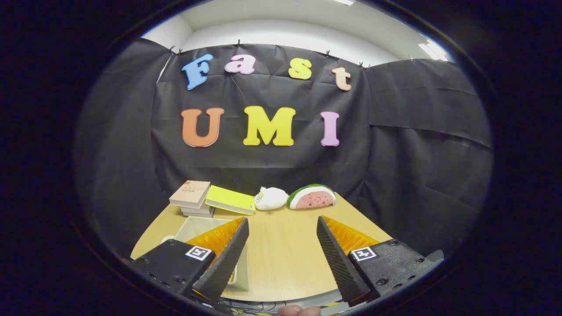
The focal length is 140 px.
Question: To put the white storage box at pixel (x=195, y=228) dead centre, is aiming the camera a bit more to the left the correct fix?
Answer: yes

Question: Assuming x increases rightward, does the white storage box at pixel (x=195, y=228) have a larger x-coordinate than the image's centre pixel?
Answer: no

